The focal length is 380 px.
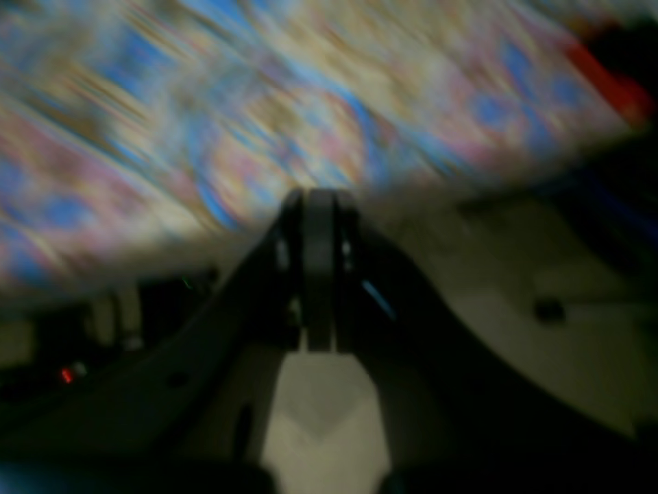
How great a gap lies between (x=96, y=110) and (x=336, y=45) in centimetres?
12.2

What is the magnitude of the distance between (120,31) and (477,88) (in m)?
0.181

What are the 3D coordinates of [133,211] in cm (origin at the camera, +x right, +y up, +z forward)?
(-9.3, 1.7, 17.7)

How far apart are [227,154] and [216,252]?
0.048 meters

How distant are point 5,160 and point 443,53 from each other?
0.721 feet

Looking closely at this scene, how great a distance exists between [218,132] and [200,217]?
4.3 cm

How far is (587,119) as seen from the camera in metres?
0.193

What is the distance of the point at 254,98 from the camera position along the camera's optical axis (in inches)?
7.31

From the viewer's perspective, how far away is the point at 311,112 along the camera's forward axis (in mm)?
186

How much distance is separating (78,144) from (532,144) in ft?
0.732

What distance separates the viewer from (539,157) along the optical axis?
0.193m

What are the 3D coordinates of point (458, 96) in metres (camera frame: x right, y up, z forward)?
(0.065, 0.076, 0.191)

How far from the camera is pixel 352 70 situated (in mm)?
190

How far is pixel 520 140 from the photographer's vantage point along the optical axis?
0.190m

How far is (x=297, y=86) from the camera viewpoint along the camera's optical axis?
187mm

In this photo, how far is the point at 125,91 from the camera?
7.15 inches

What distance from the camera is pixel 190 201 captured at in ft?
0.587

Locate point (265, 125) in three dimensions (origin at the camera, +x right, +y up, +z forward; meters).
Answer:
(-0.031, 0.060, 0.185)
